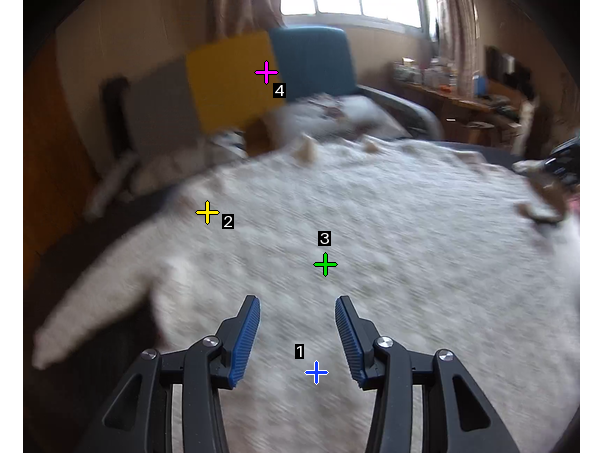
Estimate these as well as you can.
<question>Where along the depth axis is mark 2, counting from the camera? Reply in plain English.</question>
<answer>Looks like 23.4cm.</answer>
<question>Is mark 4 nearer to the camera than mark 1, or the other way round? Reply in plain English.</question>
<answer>Closer: mark 1</answer>
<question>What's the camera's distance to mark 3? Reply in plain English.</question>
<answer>I'd estimate 17.1cm.</answer>
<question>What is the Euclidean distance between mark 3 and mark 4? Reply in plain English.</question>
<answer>Roughly 90.9cm.</answer>
